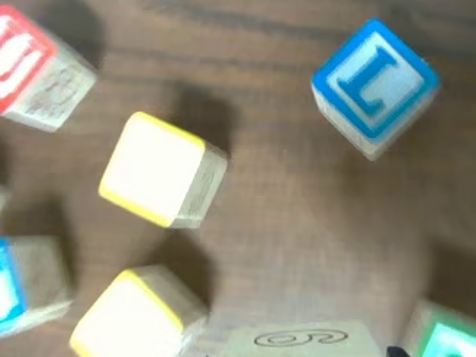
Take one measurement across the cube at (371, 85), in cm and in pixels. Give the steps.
Physical size ≈ 3.3 cm
Endpoints: (338, 52), (410, 124)
Size in the image = √((410 - 338)² + (124 - 52)²) = 102 px
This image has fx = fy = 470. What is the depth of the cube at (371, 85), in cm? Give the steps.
Depth = focal length × physical size / size in the image = 470 × 3.3 / 102 = 15.2 cm
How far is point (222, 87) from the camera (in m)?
0.190
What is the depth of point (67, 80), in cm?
18.5
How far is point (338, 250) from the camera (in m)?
0.181
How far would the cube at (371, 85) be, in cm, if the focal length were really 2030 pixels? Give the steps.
Depth = focal length × physical size / size in the image = 2030 × 3.3 / 102 = 65.7 cm
